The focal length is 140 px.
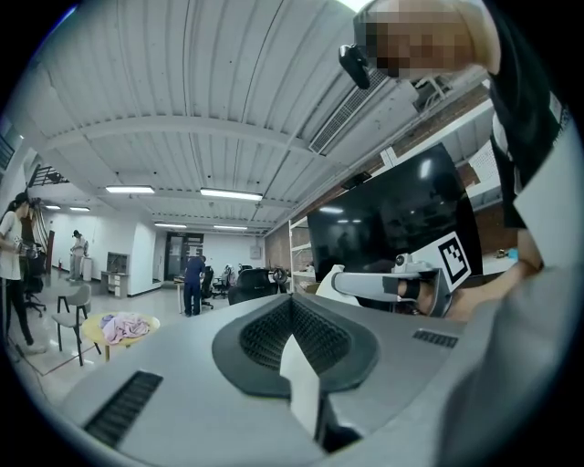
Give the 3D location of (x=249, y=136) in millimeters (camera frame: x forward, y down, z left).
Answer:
(1504, -1178, 520)

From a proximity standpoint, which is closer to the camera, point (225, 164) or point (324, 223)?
point (324, 223)

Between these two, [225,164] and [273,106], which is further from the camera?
[225,164]

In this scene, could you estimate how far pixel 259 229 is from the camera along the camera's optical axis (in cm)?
519.8

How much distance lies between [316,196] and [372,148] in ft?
5.097

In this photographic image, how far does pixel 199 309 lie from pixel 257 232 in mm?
3448

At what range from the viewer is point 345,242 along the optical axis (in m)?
1.026

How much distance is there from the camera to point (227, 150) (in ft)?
6.303

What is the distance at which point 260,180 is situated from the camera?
284.3 centimetres

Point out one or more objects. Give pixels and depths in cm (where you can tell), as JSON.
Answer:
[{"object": "large dark screen", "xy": [392, 219], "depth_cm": 72.3}, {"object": "ribbed white ceiling", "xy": [182, 91]}]

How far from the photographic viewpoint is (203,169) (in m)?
2.258

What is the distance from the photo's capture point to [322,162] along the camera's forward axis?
7.865 ft

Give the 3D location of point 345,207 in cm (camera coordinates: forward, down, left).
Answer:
(104.0, -17.4, -43.3)

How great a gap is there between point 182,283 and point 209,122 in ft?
10.473

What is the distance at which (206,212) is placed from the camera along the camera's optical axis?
427.0cm

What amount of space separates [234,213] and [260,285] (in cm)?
400.8

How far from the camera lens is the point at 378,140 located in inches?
57.09

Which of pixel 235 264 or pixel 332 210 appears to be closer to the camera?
pixel 332 210
